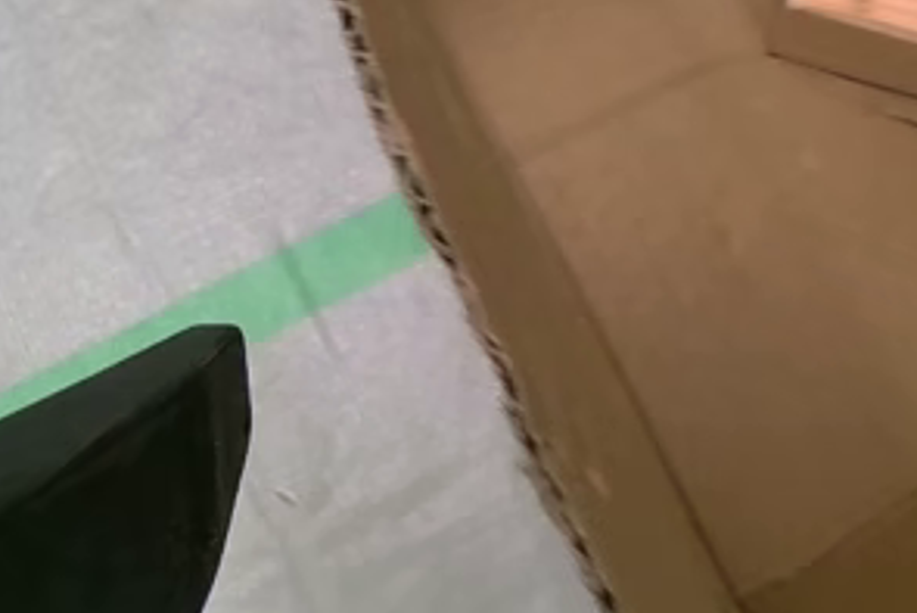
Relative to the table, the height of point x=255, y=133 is 0 mm.
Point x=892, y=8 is 43 mm above the table.
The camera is 322 mm above the table.
